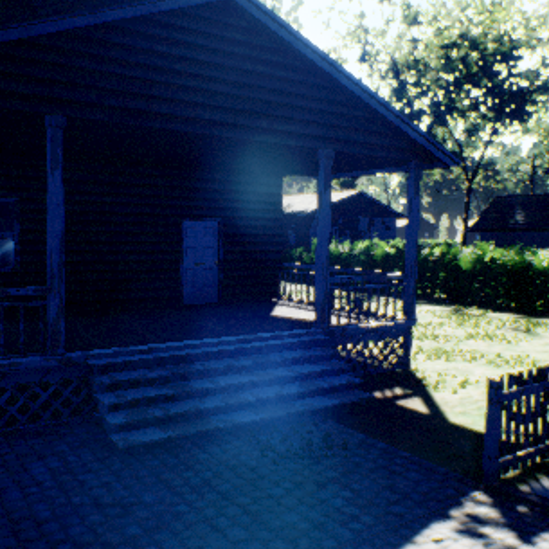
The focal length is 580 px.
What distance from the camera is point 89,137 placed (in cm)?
990

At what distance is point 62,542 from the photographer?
530cm

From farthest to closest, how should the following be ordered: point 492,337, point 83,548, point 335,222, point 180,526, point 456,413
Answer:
point 335,222, point 492,337, point 456,413, point 180,526, point 83,548

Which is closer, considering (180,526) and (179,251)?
(180,526)

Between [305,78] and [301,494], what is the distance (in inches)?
285

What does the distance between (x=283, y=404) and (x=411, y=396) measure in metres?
2.64

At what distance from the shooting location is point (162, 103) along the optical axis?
8912 mm

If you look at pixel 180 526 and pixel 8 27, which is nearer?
pixel 180 526

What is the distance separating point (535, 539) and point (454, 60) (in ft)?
166

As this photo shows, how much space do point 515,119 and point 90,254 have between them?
44.1 m

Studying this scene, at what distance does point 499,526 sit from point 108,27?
26.6ft

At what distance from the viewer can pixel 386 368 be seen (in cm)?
1232

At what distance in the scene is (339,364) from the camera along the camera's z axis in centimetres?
1034

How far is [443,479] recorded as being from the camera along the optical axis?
6.92 m

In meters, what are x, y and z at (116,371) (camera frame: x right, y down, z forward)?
(-2.47, 1.50, 8.89)

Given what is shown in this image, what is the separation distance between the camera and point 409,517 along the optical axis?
5954mm

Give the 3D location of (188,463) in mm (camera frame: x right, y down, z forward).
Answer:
(-1088, 2359, 7190)

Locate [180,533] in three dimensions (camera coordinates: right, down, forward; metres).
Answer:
(-0.90, 2.48, 5.52)

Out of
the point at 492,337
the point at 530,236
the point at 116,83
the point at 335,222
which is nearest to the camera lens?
the point at 116,83

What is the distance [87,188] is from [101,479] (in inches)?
326

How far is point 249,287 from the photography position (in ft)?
52.7

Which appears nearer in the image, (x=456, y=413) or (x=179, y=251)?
(x=456, y=413)

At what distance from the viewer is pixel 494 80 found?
51.8 meters
